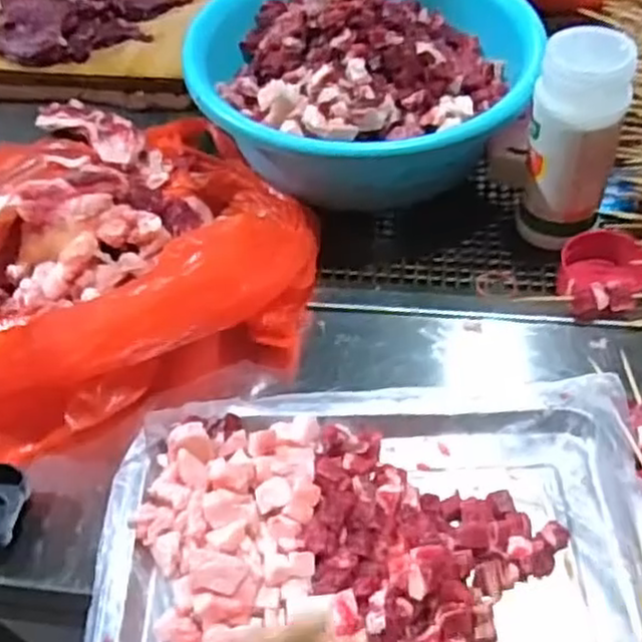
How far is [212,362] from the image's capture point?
1.830 feet

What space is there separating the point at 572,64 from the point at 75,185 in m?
0.369

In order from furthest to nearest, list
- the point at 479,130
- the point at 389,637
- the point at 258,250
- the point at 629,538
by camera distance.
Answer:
the point at 479,130, the point at 258,250, the point at 629,538, the point at 389,637

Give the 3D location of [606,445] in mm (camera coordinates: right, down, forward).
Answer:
(173, 76, 438)

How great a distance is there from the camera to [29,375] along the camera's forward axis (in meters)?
0.452

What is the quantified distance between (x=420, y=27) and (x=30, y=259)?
1.276 feet

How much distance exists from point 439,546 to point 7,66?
0.638m

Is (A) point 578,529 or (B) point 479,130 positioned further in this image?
(B) point 479,130

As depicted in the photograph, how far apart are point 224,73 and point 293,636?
496mm

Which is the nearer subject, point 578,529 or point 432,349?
point 578,529

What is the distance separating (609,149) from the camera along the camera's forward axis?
0.527m

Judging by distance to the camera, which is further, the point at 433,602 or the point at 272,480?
the point at 272,480

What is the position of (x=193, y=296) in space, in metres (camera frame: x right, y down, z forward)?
(-0.082, -0.015, 0.470)

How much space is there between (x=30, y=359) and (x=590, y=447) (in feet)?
1.128

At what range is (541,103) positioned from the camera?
0.520 m

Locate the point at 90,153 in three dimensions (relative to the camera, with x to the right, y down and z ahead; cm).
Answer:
(-20.5, -14.8, 66.0)

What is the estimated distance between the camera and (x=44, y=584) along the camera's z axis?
427mm

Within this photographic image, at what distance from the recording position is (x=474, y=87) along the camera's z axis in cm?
61.6

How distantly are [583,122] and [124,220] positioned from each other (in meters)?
0.338

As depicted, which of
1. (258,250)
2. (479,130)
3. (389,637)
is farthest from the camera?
(479,130)

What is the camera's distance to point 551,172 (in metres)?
0.540

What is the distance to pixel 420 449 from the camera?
1.521ft

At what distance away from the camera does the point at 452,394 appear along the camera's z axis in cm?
47.3
